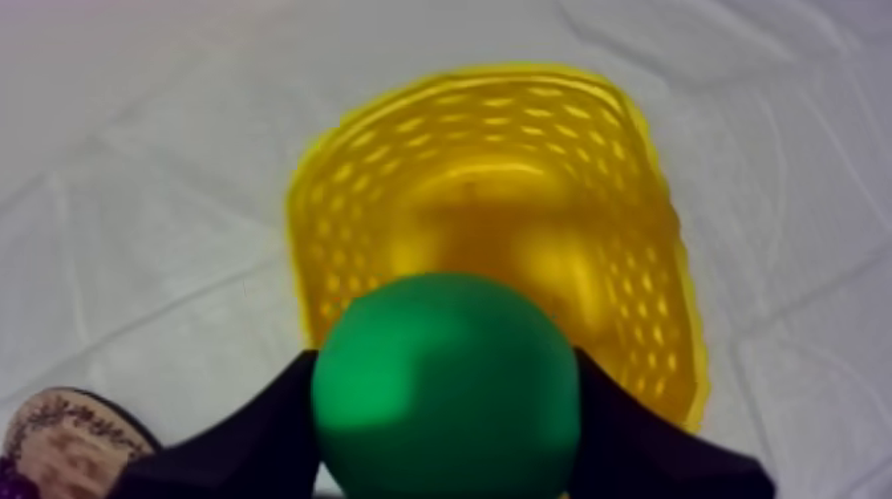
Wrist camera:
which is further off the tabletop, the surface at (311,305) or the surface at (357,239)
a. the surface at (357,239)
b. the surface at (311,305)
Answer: b. the surface at (311,305)
